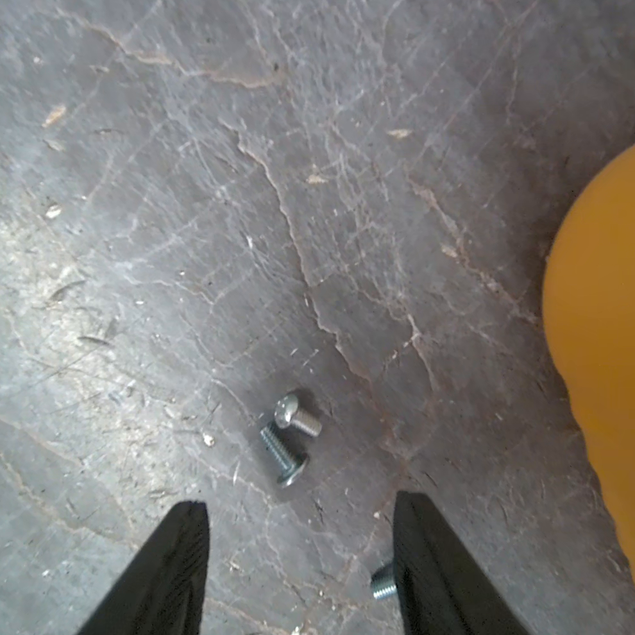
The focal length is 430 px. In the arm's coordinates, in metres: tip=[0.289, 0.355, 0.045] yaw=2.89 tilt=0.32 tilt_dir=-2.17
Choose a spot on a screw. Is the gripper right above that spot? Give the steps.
Screw: pixel (291, 417)
Where the gripper would land: (293, 460)
Gap right in the image ≈ -0.001 m
Gap up in the image ≈ 0.011 m
Image right, in the arm's axes = (cos(yaw), sin(yaw)) = (cos(2.89), sin(2.89)) = (-0.969, 0.249)
Image up, in the arm's axes = (-sin(yaw), cos(yaw)) = (-0.249, -0.969)
Move = gap right × image right + gap up × image up = -0.001 × (-0.969, 0.249) + 0.011 × (-0.249, -0.969) = (-0.002, -0.011) m
New position = tip + move = (0.289, 0.355) + (-0.002, -0.011) = (0.287, 0.344) m
Distance to move = √((-0.002)² + (-0.011)²) = 0.011 m
Lined up (within 0.02 m)? 0.011 < 0.02, so yes
